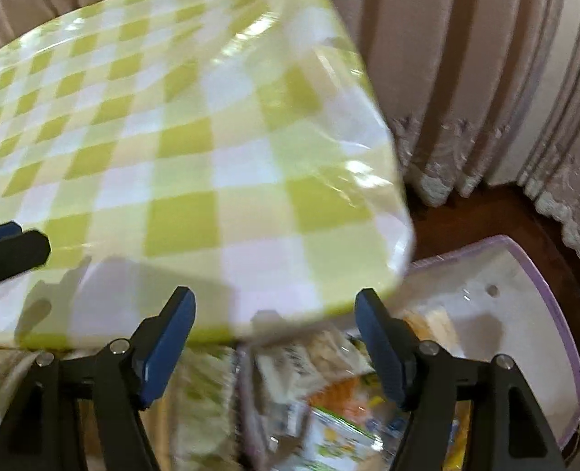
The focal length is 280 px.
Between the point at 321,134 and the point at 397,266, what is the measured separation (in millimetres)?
127

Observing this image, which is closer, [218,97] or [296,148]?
[296,148]

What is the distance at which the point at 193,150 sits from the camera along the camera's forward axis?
249 millimetres

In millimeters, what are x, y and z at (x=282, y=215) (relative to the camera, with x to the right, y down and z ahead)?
(-5, -15, 207)

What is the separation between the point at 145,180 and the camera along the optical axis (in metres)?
0.222

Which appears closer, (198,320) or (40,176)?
(198,320)

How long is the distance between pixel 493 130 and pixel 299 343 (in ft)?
3.132

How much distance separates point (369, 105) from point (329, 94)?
0.037 meters

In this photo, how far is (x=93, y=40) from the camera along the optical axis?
0.338 m

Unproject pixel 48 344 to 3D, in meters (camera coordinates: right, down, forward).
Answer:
(-0.164, 0.079, 0.129)

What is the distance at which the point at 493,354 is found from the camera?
270mm

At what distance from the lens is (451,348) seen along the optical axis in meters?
0.281

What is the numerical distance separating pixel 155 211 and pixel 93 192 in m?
0.078

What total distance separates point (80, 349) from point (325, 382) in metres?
0.182

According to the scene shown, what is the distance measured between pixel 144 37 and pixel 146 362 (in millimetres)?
517

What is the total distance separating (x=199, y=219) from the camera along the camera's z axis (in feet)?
0.657

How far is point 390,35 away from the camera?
0.480 meters

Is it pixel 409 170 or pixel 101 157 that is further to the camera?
pixel 409 170

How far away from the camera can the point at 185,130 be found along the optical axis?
268 mm

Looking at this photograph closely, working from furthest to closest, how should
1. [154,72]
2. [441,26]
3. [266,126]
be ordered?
[441,26] → [154,72] → [266,126]

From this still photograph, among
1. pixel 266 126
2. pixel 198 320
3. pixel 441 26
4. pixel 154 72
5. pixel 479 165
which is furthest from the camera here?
pixel 479 165

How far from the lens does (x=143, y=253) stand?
180 millimetres

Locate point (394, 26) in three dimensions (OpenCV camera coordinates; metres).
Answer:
(0.239, -0.452, 0.460)
